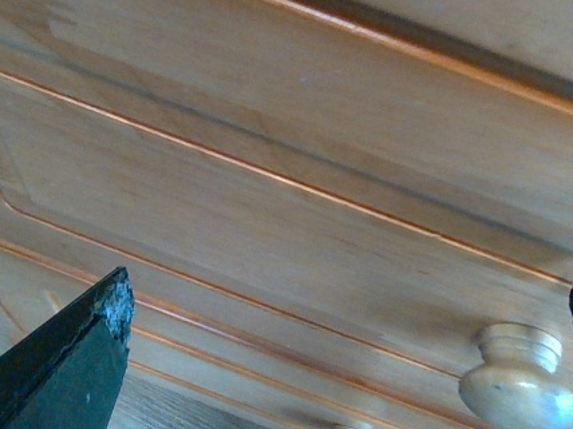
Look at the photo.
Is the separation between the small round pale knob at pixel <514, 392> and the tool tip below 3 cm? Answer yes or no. no
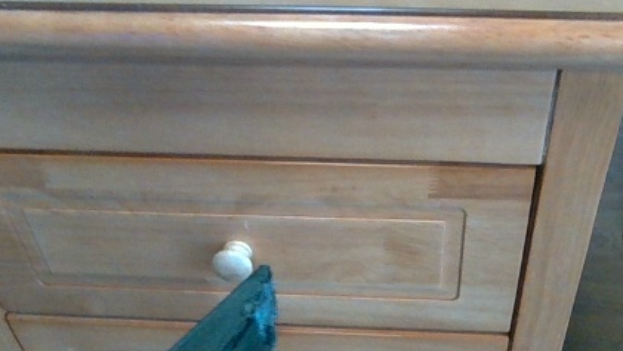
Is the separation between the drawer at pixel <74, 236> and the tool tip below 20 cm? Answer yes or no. no
